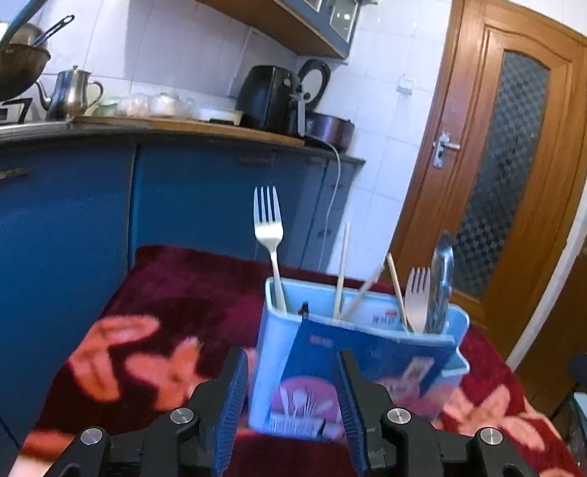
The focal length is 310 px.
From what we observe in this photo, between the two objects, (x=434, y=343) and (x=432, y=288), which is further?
(x=432, y=288)

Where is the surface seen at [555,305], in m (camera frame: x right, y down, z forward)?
(1.237, 0.267, 1.049)

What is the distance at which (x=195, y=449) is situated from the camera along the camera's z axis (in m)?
0.062

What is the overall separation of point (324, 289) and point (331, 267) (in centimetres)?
149.0

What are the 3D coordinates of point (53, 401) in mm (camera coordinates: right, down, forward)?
(-205, 129, 176)

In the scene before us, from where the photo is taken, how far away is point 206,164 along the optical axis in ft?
2.181

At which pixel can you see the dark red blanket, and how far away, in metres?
(180,293), 0.379 metres

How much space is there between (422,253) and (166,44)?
1454 millimetres

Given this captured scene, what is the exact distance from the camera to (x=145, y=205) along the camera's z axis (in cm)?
55.6

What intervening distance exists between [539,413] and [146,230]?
0.756 m

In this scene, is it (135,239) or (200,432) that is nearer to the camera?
(200,432)

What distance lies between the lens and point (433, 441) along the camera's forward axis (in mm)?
59

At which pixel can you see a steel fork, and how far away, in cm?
(269, 239), 26.2 cm

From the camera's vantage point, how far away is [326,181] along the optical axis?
127.2cm

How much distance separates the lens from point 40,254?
1.238 feet

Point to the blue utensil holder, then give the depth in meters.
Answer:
(387, 360), 0.193 meters

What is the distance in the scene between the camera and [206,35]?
3.372 ft

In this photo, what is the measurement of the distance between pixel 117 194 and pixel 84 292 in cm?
19.2

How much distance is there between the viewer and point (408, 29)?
1275mm
